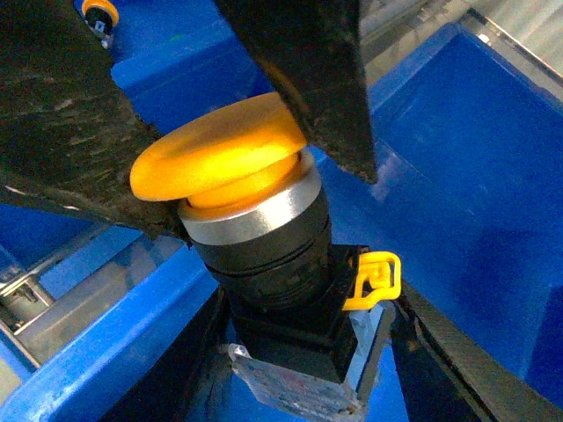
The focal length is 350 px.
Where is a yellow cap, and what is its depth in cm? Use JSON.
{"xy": [231, 156], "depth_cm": 5.6}
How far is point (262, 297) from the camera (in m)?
0.072
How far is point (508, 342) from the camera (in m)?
0.419
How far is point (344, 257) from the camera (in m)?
0.083
